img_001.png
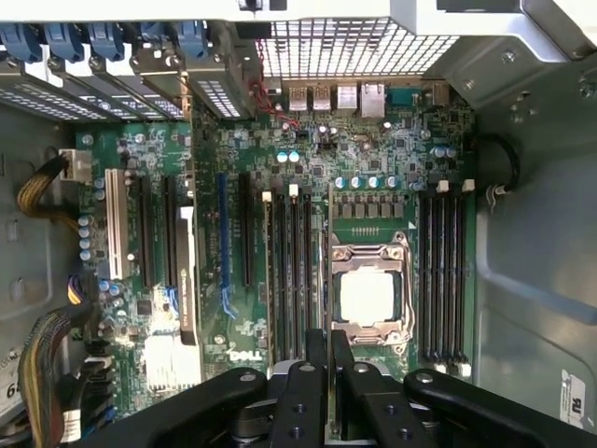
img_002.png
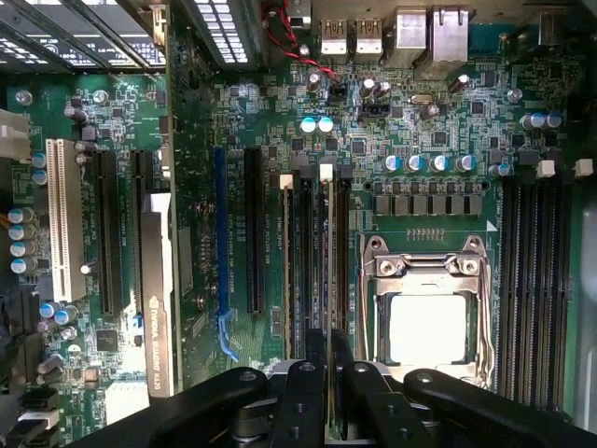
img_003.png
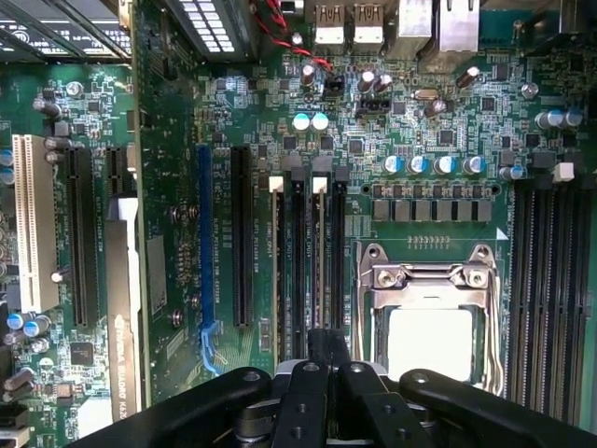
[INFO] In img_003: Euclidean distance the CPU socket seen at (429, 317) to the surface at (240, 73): 6.1 in
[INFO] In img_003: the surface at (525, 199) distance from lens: 7.3 in
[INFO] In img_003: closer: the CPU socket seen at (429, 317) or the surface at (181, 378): the surface at (181, 378)
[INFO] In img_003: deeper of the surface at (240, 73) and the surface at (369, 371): the surface at (240, 73)
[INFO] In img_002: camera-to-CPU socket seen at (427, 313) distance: 8.0 in
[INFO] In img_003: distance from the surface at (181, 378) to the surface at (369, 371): 3.3 in
